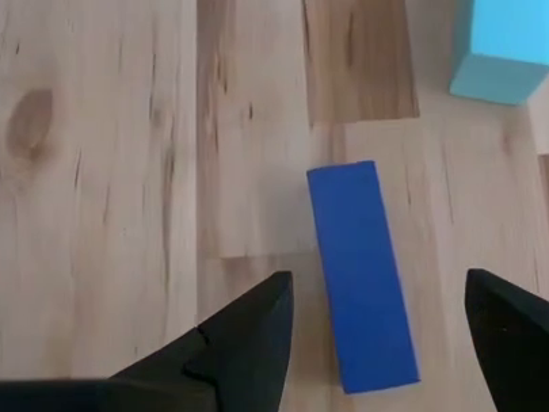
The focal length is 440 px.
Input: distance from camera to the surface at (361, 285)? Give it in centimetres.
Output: 14.3 centimetres.
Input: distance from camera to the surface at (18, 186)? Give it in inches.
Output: 7.3 inches.
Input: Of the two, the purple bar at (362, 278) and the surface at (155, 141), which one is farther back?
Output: The surface at (155, 141).
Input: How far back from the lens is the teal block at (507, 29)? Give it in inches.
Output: 5.5 inches.
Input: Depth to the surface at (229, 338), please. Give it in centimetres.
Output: 7.2 centimetres.
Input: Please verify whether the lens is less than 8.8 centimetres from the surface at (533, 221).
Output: No.
